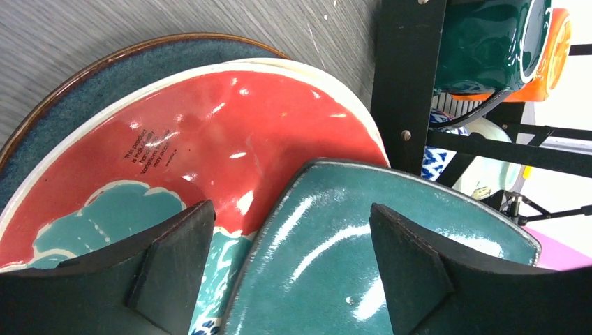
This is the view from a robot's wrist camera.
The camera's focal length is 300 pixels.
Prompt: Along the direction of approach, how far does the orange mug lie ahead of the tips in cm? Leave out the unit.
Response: 15.3

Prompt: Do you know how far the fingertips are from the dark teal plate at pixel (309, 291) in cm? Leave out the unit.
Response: 6.0

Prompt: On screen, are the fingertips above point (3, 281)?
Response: yes

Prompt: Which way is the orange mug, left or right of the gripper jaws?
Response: right

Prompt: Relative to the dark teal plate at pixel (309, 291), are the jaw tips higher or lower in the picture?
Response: higher

